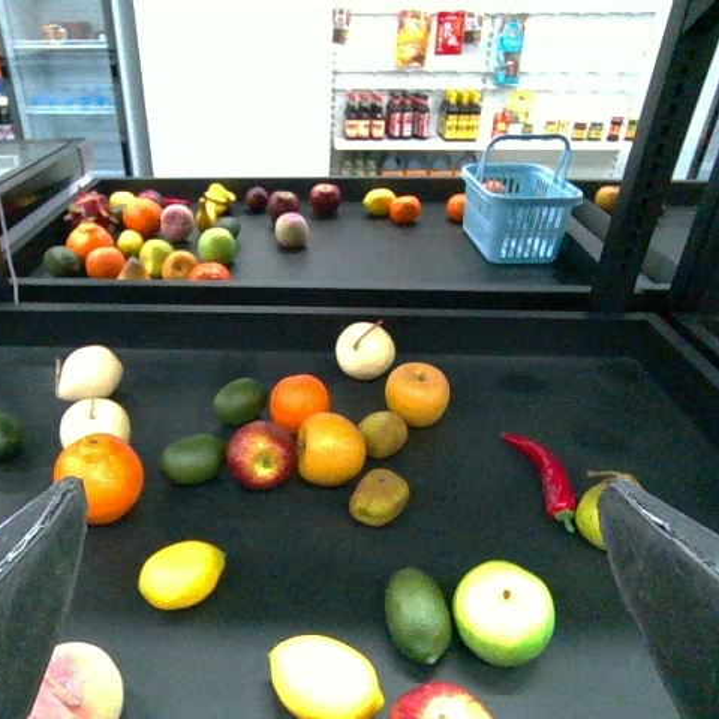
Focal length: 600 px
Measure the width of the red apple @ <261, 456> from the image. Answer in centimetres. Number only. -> 7.9
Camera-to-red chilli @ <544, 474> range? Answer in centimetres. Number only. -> 69.6
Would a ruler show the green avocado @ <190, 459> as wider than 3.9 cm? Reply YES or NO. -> YES
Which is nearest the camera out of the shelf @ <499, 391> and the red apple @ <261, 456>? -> red apple
